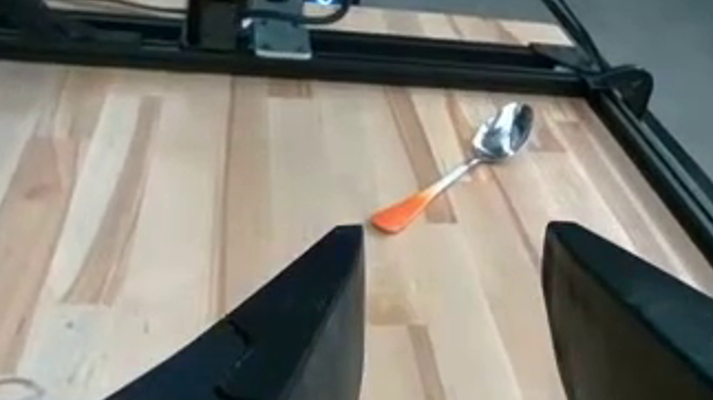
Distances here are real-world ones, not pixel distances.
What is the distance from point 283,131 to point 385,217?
0.425 feet

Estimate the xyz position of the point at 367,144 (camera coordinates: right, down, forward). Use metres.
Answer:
(0.010, -0.046, 0.589)

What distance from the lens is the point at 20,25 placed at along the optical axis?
23.95 inches

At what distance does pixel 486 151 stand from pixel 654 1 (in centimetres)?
359.7

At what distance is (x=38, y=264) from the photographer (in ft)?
1.439

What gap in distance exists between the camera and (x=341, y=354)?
0.276ft

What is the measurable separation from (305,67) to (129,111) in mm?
162

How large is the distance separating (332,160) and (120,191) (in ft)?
0.516

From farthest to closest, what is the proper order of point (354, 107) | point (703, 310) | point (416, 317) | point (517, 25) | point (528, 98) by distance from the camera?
point (517, 25) > point (528, 98) > point (354, 107) > point (416, 317) > point (703, 310)

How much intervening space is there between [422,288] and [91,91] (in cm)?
32.6

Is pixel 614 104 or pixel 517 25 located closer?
pixel 614 104

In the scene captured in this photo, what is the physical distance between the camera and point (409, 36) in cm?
73.6

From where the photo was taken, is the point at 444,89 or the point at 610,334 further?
the point at 444,89

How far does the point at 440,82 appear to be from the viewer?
684mm

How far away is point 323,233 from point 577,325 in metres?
0.407

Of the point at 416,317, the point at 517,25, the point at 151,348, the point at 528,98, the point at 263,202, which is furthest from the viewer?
the point at 517,25

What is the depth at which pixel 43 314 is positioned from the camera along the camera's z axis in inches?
16.12

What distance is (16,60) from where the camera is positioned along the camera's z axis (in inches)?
24.44

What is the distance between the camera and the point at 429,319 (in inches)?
17.45

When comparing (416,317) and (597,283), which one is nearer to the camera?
(597,283)

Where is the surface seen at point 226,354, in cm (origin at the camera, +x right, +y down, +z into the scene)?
(-1.2, 1.4, 6.9)

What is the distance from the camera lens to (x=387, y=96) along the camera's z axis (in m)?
0.660

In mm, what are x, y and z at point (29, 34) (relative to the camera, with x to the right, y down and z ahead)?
(-276, -141, 618)
